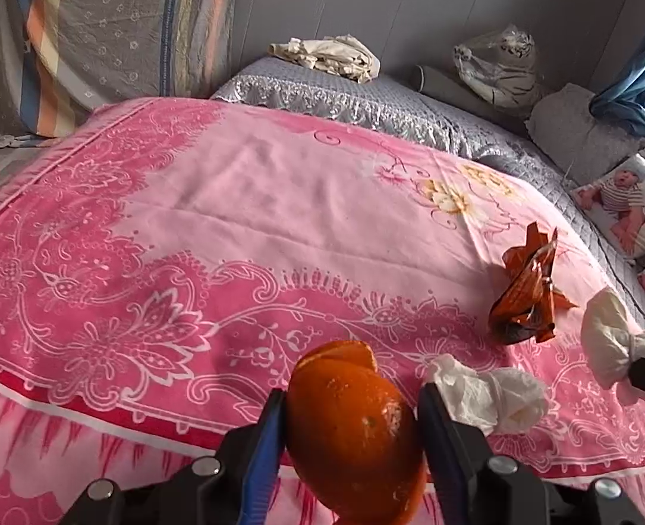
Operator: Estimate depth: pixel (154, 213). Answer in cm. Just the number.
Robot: 25.9
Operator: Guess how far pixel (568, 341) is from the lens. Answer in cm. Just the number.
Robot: 25.4
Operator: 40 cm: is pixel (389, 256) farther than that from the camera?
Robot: no
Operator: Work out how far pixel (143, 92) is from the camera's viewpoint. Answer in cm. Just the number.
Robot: 151.2
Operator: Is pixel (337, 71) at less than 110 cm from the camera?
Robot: no
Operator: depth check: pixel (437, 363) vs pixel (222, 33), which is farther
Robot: pixel (222, 33)
